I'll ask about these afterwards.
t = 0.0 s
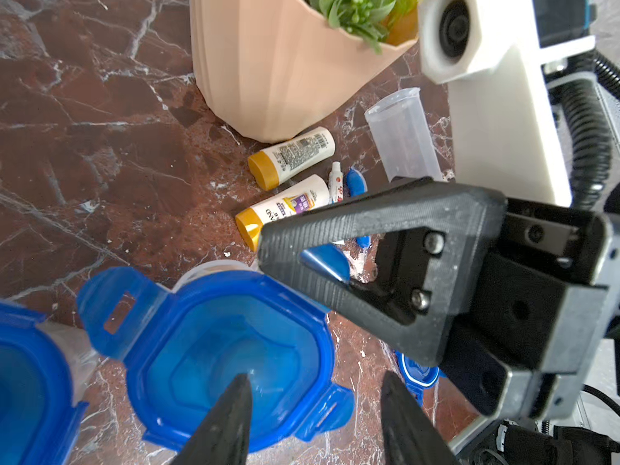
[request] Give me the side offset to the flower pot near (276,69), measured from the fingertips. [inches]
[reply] 1.1 in left
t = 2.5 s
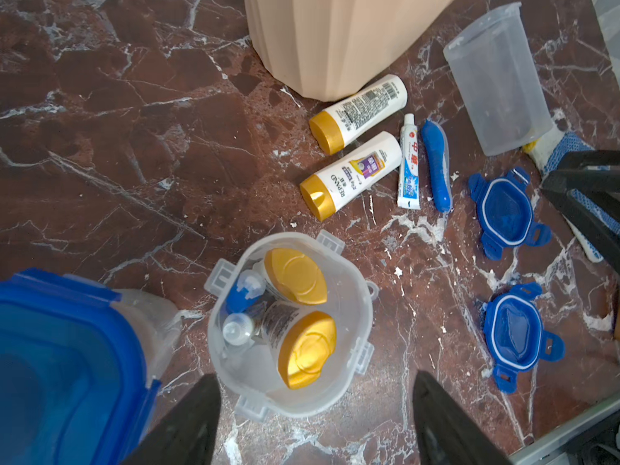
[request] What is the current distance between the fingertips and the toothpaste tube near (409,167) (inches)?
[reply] about 10.9 in
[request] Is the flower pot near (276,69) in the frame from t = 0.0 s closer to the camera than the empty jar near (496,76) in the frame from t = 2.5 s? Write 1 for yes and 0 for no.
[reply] 1
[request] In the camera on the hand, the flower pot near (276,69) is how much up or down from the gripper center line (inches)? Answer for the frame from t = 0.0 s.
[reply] 3.7 in up
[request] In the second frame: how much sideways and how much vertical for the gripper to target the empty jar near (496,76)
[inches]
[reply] 8.3 in right, 3.6 in up
